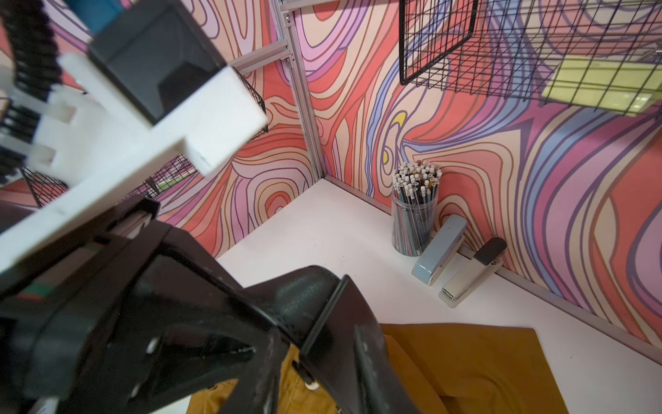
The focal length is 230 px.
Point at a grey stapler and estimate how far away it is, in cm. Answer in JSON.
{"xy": [486, 262], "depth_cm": 42.9}
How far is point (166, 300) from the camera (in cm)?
8.4
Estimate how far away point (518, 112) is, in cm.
34.4
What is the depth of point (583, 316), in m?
0.393
